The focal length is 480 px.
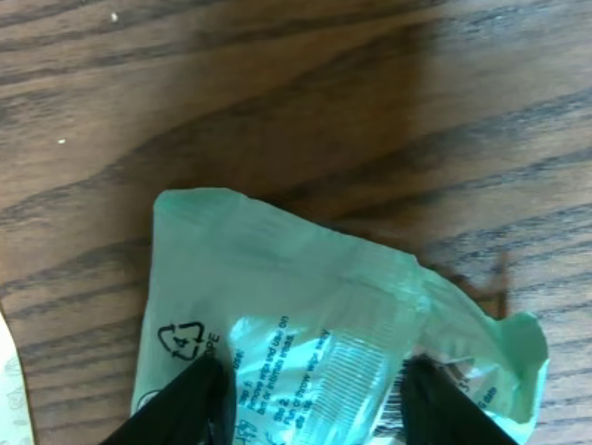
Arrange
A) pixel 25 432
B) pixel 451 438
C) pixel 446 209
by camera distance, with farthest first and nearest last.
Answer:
1. pixel 25 432
2. pixel 446 209
3. pixel 451 438

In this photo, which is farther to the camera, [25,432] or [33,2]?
[25,432]

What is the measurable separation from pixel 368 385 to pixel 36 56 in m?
0.085

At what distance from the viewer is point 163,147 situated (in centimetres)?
9.3

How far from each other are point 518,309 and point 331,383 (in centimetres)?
4.2

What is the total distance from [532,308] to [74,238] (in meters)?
0.097

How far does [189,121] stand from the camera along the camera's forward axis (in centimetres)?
9.0

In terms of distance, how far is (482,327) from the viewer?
3.59 inches

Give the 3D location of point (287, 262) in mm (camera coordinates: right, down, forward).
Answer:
(-2, 7, 88)

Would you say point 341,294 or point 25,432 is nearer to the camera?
point 341,294

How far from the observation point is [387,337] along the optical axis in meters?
0.084

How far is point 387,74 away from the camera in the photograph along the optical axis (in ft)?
0.268

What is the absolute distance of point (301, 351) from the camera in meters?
0.084

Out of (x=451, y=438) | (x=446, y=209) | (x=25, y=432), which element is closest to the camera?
(x=451, y=438)

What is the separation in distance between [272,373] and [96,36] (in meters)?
0.068

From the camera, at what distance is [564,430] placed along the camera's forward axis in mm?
107

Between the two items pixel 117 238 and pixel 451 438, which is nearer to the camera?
pixel 451 438

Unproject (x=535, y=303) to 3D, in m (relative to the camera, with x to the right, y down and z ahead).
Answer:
(0.048, 0.016, 0.095)

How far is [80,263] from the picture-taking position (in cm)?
10.7

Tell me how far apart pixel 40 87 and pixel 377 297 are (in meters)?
0.074

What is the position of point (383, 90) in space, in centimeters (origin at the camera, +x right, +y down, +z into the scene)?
(1.5, -2.3, 8.3)

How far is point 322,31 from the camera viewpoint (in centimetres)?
8.1

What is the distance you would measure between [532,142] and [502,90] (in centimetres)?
1.1
